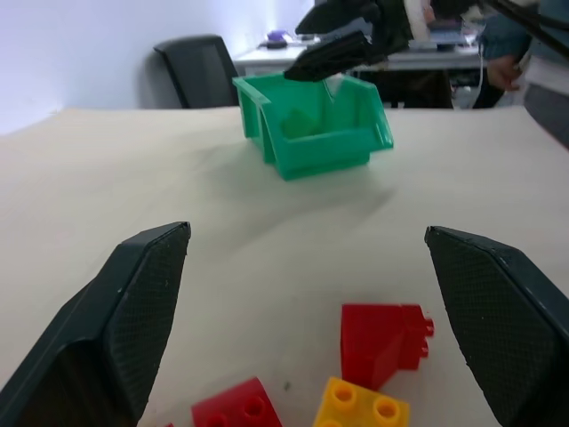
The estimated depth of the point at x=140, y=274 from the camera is 3 inches.
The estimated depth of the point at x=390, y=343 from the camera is 6 inches.
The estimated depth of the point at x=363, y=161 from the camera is 16 inches.
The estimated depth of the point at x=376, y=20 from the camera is 11 inches.
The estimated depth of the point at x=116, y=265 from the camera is 3 inches.
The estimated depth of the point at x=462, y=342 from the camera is 3 inches.
